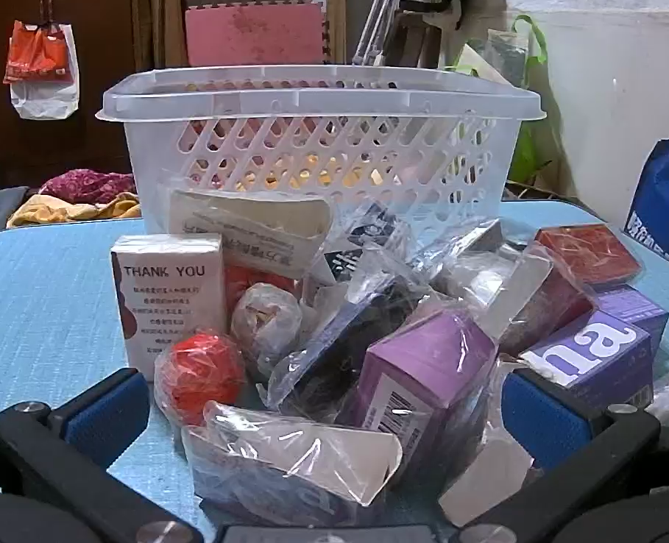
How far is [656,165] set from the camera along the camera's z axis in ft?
2.375

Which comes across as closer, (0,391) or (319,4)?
(0,391)

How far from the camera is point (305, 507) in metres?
0.164

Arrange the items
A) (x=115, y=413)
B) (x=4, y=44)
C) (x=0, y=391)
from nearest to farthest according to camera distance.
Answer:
1. (x=115, y=413)
2. (x=0, y=391)
3. (x=4, y=44)

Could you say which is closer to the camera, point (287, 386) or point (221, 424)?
point (221, 424)

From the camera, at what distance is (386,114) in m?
0.304

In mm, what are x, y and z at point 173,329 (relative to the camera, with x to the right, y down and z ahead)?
(-76, 28, 251)

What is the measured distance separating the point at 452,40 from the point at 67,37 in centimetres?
162.2

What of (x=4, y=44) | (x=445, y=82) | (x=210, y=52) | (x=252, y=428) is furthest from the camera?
(x=210, y=52)

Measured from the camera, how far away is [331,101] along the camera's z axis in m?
0.293

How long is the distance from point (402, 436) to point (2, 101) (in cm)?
257.4

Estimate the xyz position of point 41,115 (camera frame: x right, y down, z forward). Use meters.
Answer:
(-1.293, -0.678, 2.108)

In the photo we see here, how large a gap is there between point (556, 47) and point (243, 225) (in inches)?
42.39

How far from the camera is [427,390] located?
0.173 metres

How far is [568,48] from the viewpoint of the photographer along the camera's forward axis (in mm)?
1029

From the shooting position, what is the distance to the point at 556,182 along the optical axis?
1150 millimetres

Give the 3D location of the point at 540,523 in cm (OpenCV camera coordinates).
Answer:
(2.7, 3.4, 6.4)

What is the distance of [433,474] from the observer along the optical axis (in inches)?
7.60

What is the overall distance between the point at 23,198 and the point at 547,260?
1.489 meters

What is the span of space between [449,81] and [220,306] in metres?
0.317

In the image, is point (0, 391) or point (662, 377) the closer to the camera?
point (0, 391)

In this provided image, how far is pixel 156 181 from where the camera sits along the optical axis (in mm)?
313

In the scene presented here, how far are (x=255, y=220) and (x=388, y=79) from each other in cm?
26.6
